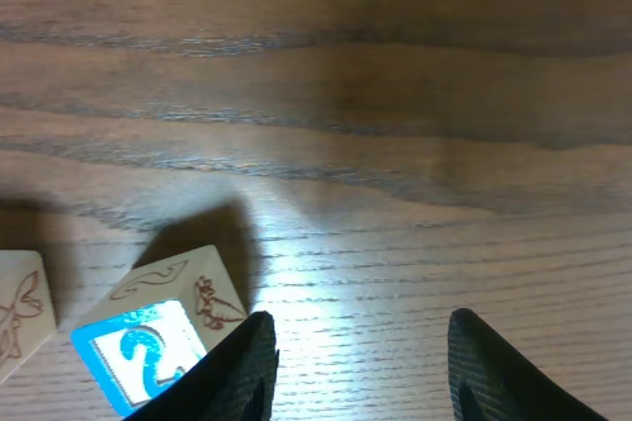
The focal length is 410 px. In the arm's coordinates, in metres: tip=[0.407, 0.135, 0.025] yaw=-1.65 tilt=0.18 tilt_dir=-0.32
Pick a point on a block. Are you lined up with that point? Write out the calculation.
Block: at (170, 311)
Going straight down, the gripper lands at: (351, 272)
Gap right in the image ≈ -0.043 m
Gap up in the image ≈ 0.007 m, ignoring height (the point only appears below the landing spot because of the viewpoint)
Image right, in the arm's axes = (cos(yaw), sin(yaw)) = (cos(-1.65), sin(-1.65)) = (-0.079, -0.997)
Image up, in the arm's axes = (-sin(yaw), cos(yaw)) = (0.997, -0.079)
Move = gap right * image right + gap up * image up = -0.043 * (-0.079, -0.997) + 0.007 * (0.997, -0.079) = (0.010, 0.042) m
Target = tip + move = (0.407, 0.135) + (0.010, 0.042) = (0.417, 0.177) m
Distance to move = sqrt(0.010^2 + 0.042^2) = 0.043 m
Lined up (within 0.02 m)? 0.043 >= 0.02, so no
